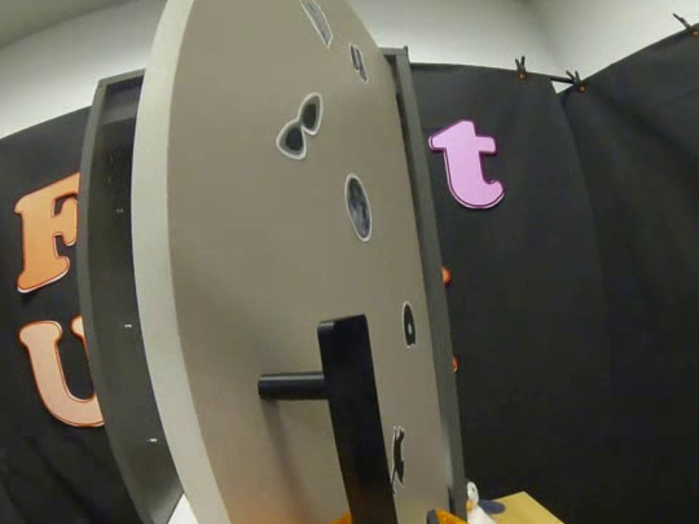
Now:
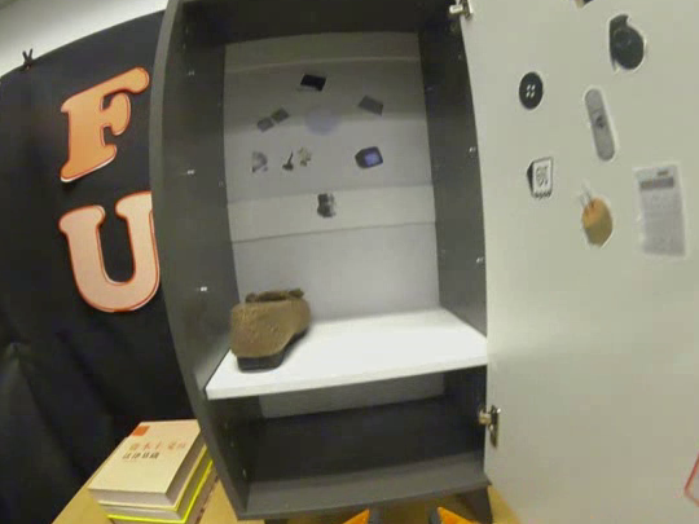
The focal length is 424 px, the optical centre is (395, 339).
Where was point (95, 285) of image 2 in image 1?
[58, 399]
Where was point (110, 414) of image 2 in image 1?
[85, 517]
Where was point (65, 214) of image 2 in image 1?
[24, 325]
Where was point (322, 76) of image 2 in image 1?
hidden
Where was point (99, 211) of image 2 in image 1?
[55, 327]
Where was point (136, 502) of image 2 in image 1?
out of view
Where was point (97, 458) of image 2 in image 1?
out of view
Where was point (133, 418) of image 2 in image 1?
out of view
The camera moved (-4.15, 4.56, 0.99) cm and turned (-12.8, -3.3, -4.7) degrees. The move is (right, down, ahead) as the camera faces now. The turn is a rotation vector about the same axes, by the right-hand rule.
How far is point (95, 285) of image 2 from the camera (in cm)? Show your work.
In image 1: (58, 399)
Lens distortion: too large to triangulate
Estimated depth ≈ 61.5 cm
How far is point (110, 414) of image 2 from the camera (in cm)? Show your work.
In image 1: (85, 517)
Lens distortion: too large to triangulate
Estimated depth ≈ 72.2 cm
